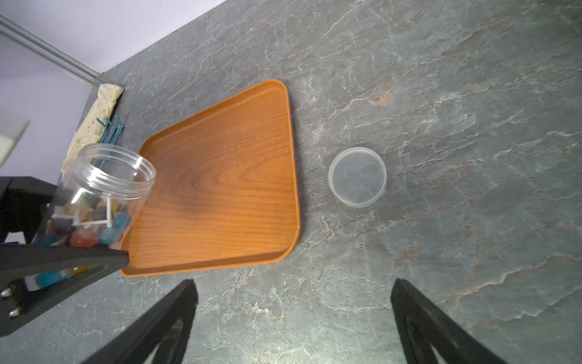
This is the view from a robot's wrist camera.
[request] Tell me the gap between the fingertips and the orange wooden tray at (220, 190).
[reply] I'd put it at 21.0 centimetres.
